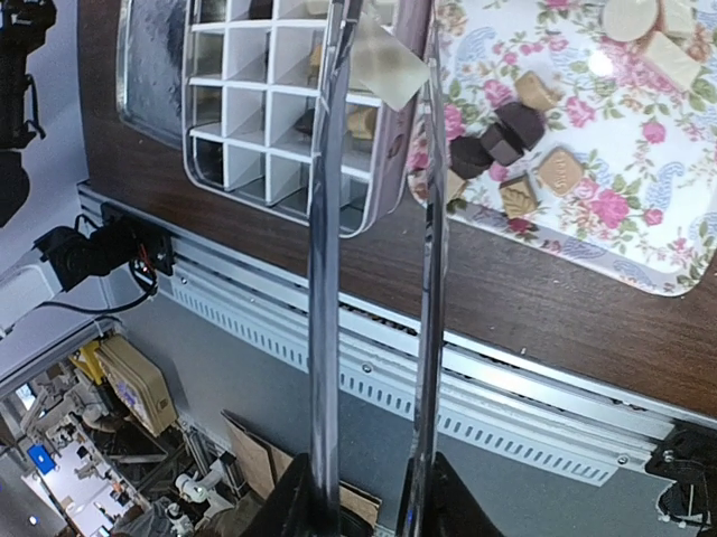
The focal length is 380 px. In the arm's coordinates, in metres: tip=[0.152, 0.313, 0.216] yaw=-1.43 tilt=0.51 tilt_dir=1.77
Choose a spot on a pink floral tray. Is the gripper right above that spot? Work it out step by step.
Pink floral tray: at (635, 223)
Spot straight below the gripper: (504, 239)
Offset right in the image ≈ 0.087 m
Offset up in the image ≈ 0.023 m
Image right, in the arm's axes = (cos(yaw), sin(yaw)) = (cos(-1.43), sin(-1.43)) = (0.140, -0.990)
Image up, in the arm's axes = (-sin(yaw), cos(yaw)) = (0.990, 0.140)
Move = offset right × image right + offset up × image up = 0.087 × (0.140, -0.990) + 0.023 × (0.990, 0.140) = (0.035, -0.083) m
Target = tip + move = (0.152, 0.313) + (0.035, -0.083) = (0.187, 0.230) m
Length of the move = √(0.035² + (-0.083)²) = 0.090 m
Lined up (within 0.02 m)? 0.090 ≥ 0.02, so no
